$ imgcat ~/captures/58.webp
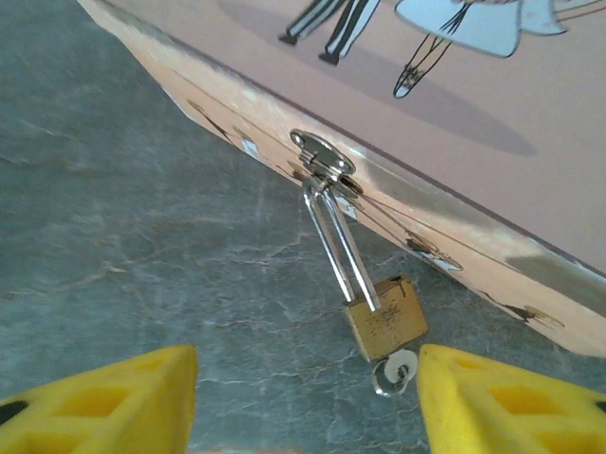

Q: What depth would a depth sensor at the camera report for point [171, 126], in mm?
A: ~213 millimeters
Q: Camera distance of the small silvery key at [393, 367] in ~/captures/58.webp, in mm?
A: ~159 millimeters
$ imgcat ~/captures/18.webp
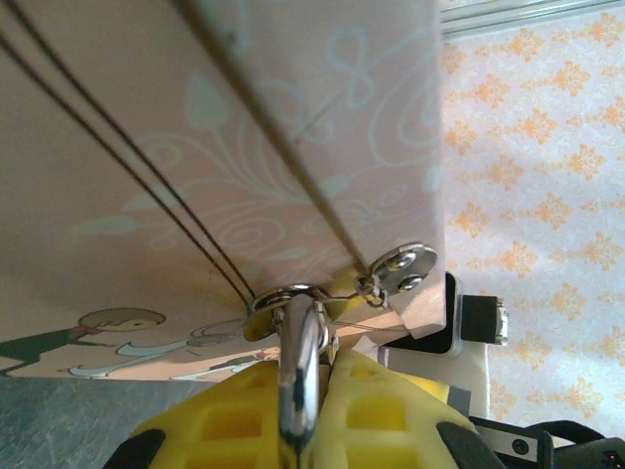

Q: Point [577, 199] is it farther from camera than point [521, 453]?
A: yes
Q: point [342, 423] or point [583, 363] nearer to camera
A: point [342, 423]
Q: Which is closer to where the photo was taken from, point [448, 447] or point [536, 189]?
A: point [448, 447]
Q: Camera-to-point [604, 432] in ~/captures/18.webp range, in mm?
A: ~577 millimeters
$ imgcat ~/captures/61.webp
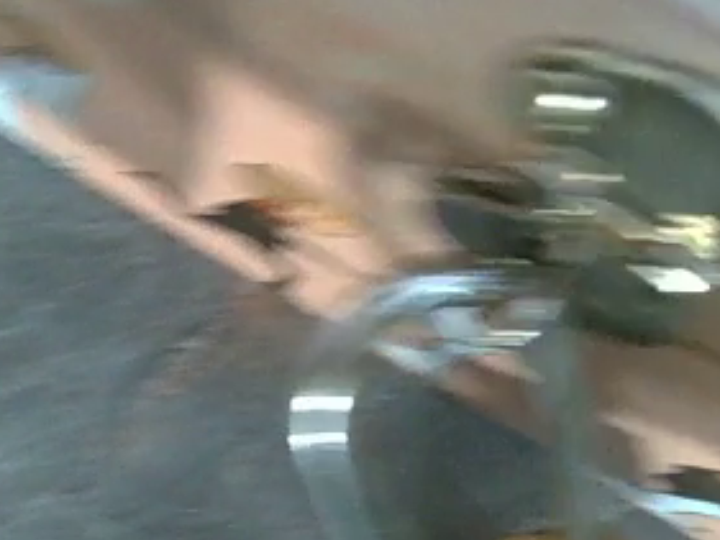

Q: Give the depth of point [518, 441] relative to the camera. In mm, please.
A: ~136 millimeters
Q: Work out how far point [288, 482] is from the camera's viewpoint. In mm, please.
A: ~127 millimeters
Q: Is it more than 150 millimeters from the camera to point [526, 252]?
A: no
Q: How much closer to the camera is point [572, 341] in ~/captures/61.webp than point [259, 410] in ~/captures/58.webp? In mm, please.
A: 74 millimeters
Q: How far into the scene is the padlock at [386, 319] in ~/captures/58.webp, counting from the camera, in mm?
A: ~149 millimeters
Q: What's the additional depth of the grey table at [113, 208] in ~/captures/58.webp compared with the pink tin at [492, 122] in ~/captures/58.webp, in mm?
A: ~112 millimeters
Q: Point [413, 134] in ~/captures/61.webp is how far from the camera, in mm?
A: ~78 millimeters
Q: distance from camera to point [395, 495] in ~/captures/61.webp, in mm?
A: ~130 millimeters
